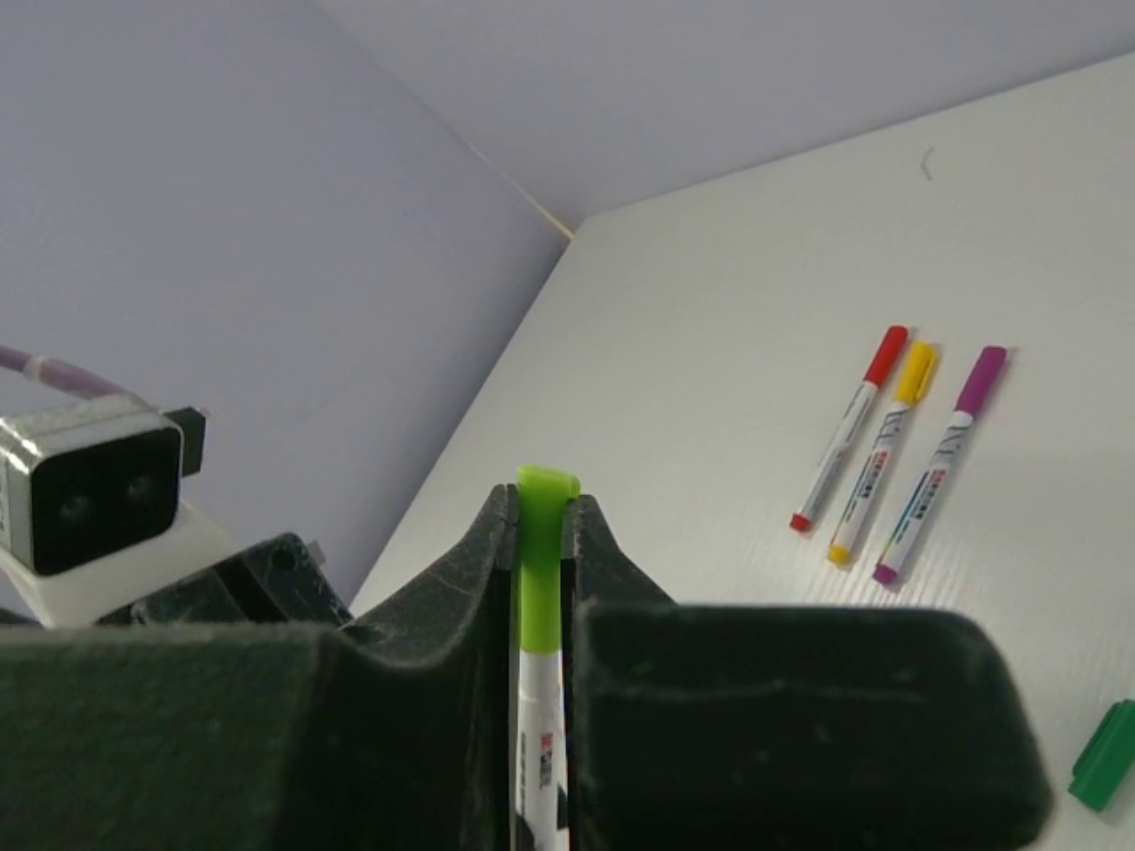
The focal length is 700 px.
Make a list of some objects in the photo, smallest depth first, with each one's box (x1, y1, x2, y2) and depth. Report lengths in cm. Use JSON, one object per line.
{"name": "purple marker", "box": [874, 346, 1007, 585], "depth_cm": 36.2}
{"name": "yellow marker", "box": [828, 340, 938, 566], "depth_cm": 39.5}
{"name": "red marker", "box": [791, 326, 908, 532], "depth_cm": 41.9}

